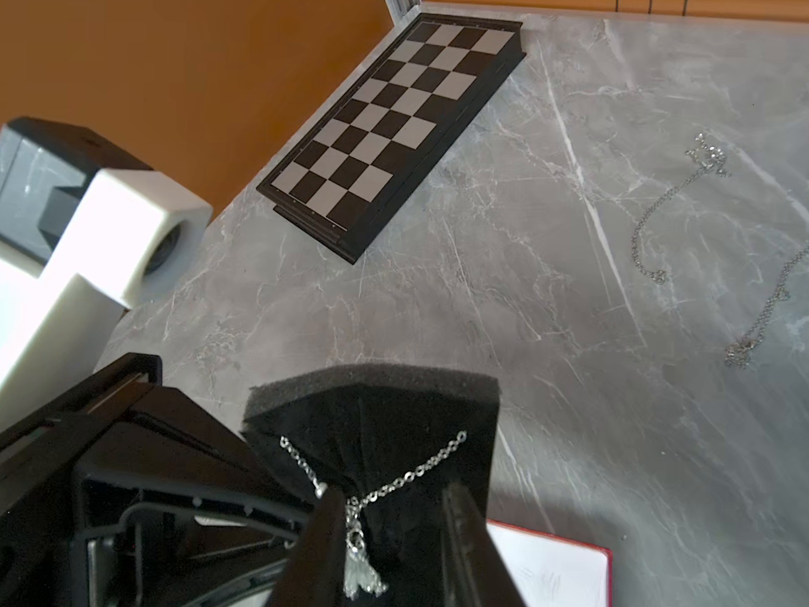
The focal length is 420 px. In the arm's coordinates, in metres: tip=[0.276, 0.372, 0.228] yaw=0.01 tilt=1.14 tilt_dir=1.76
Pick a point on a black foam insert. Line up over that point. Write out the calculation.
Black foam insert: pixel (391, 414)
Spot straight below the gripper: (434, 525)
Offset right in the image ≈ -0.006 m
Offset up in the image ≈ 0.023 m
Image right, in the arm's axes = (cos(yaw), sin(yaw)) = (cos(0.01), sin(0.01)) = (1.000, 0.010)
Image up, in the arm's axes = (-sin(yaw), cos(yaw)) = (-0.010, 1.000)
Move = offset right * image right + offset up * image up = -0.006 * (1.000, 0.010) + 0.023 * (-0.010, 1.000) = (-0.006, 0.023) m
New position = tip + move = (0.276, 0.372) + (-0.006, 0.023) = (0.270, 0.395) m
Distance to move = sqrt((-0.006)^2 + 0.023^2) = 0.024 m
Already lined up (within 0.02 m)? 0.024 >= 0.02, so no
